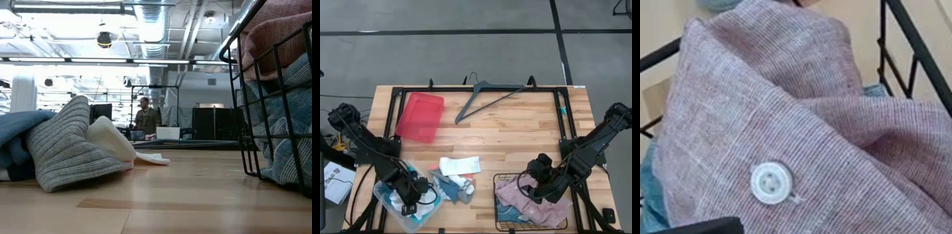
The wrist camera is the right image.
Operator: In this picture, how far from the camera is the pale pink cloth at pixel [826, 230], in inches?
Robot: 5.4 inches
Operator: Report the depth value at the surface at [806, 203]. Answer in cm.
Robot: 13.9 centimeters
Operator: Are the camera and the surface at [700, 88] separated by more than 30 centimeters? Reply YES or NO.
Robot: NO
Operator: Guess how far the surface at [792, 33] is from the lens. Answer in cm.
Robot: 18.2 centimeters
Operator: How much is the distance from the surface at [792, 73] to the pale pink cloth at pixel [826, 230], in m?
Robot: 0.065 meters
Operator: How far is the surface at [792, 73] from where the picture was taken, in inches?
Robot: 6.9 inches
